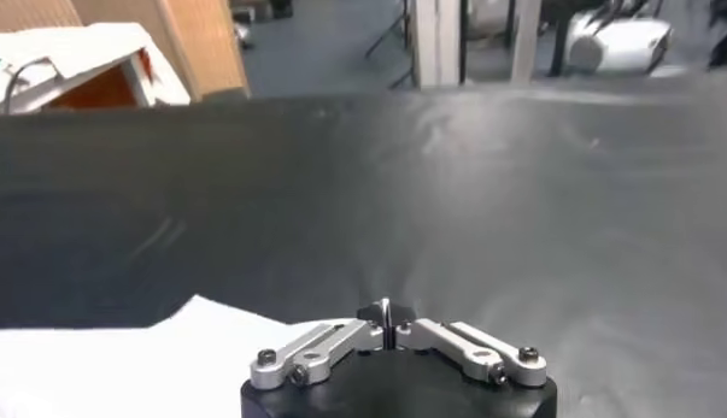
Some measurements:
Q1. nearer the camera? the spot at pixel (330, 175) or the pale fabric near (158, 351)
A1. The pale fabric near (158, 351), it seems.

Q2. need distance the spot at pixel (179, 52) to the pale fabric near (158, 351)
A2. roughly 85.2 in

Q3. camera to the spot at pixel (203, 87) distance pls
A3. Roughly 101.5 in from the viewpoint.

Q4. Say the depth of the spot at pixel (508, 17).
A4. The depth is 120.0 in.

